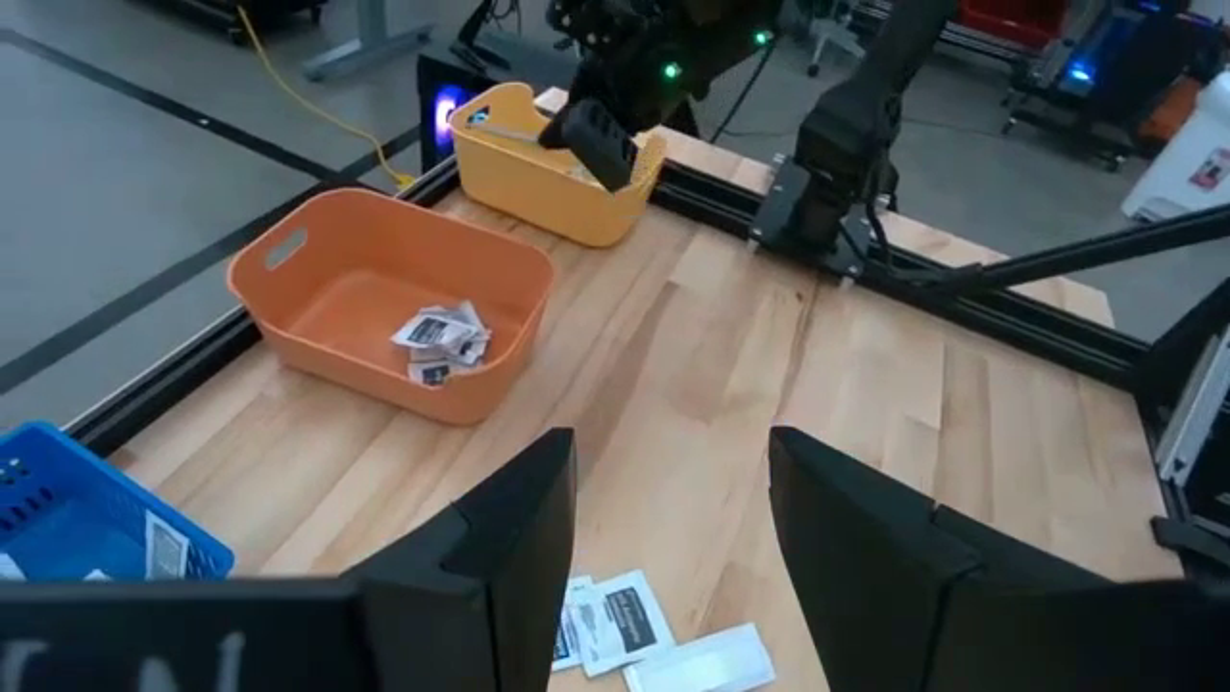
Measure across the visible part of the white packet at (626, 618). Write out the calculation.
Real span ≈ 5.2 cm
Edges: (578, 636), (658, 607)
Span in the image = sqrt((658 - 578)^2 + (636 - 607)^2) = 85 px
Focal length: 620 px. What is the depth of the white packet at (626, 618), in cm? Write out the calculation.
Distance = focal length * real span / span in the image = 620 * 5.2 / 85 = 37.9 cm
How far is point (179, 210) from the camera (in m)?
1.769
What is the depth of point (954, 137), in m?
3.125
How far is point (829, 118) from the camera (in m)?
0.569
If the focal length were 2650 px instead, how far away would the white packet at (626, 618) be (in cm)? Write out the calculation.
Distance = focal length * real span / span in the image = 2650 * 5.2 / 85 = 162.1 cm
